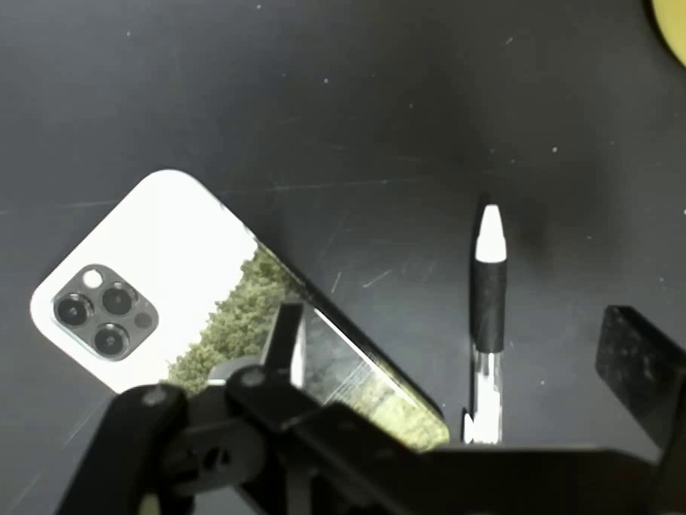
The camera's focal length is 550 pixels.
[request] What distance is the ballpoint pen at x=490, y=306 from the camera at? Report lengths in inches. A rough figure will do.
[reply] 8in.
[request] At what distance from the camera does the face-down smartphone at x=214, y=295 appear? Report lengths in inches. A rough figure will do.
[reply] 7in.
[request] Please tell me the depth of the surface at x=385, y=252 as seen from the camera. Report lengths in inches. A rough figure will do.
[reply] 8in.
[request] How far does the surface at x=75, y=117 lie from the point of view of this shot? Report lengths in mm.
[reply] 177mm.
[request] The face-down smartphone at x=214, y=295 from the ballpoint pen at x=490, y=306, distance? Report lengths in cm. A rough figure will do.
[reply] 10cm.
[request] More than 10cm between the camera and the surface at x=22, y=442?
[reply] Yes.
